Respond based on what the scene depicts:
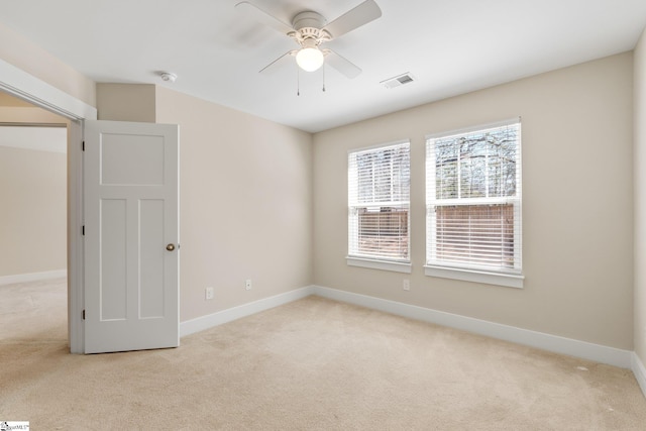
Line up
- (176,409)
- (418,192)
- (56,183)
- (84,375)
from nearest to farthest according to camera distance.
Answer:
(176,409) → (84,375) → (418,192) → (56,183)

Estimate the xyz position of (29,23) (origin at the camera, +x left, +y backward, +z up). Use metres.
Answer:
(2.00, -2.03, 1.31)

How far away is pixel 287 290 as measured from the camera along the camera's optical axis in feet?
14.3

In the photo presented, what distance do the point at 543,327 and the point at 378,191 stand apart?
2.28 metres

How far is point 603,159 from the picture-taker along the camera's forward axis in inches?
98.8

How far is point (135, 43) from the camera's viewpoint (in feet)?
7.47

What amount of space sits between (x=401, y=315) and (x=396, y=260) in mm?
677

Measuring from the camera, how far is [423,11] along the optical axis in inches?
75.3

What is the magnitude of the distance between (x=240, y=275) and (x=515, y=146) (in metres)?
3.38

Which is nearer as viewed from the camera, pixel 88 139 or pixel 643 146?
pixel 643 146

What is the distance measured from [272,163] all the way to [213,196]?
3.32 feet

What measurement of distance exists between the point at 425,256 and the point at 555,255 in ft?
4.08

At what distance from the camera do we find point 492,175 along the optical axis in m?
3.06

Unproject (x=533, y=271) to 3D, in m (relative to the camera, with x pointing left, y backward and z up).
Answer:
(-2.01, -2.83, -0.53)

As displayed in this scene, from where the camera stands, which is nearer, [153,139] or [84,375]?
[84,375]

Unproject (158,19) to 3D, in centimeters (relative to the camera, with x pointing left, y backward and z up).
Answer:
(110, -200, 132)

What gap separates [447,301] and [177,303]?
288 centimetres

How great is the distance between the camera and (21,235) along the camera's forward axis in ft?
18.8

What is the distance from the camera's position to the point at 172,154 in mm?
2871

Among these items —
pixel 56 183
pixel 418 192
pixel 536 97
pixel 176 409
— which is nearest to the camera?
pixel 176 409

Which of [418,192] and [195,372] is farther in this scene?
[418,192]

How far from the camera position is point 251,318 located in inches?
145

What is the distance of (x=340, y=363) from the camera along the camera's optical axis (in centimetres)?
253
